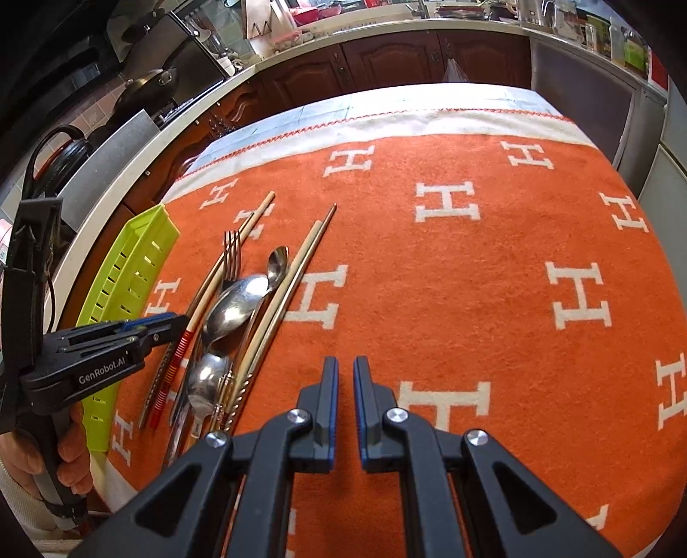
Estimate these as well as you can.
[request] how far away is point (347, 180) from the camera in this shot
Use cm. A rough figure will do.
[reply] 21 cm
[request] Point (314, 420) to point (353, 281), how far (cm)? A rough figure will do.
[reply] 10 cm
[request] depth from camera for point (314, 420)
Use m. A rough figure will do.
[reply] 0.08 m
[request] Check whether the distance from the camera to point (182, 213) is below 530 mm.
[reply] yes
